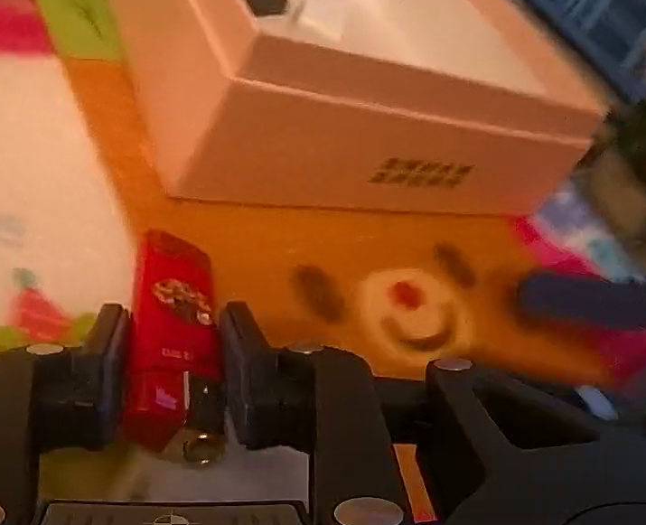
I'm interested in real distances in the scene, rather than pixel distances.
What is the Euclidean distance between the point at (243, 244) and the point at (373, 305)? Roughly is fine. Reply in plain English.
About 5 cm, straight-line.

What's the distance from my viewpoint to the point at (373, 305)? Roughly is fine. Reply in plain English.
It's 23 cm away.

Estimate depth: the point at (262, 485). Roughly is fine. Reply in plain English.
Close to 17 cm.

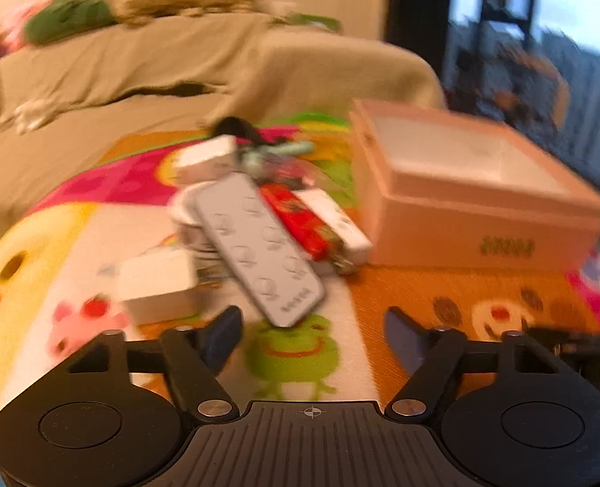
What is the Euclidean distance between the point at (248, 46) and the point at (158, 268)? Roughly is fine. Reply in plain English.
About 94 cm, straight-line.

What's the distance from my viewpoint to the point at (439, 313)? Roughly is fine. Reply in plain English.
It's 18 cm away.

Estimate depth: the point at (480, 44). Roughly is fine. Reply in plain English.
Close to 236 cm.

